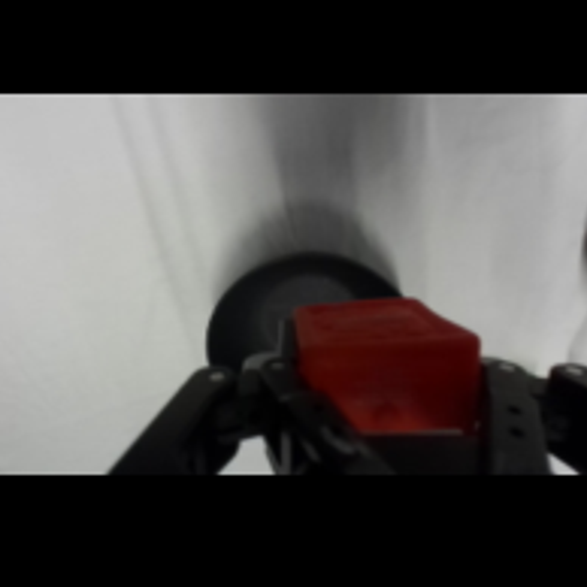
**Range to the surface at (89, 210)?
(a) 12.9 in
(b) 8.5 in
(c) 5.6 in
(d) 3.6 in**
a

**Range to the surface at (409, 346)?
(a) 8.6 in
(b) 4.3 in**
b

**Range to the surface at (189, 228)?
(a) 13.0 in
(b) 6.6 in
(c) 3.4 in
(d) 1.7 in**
a

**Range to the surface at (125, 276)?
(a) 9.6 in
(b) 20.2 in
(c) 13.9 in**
c

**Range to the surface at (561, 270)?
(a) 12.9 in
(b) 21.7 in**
a

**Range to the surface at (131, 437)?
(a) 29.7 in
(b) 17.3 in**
b

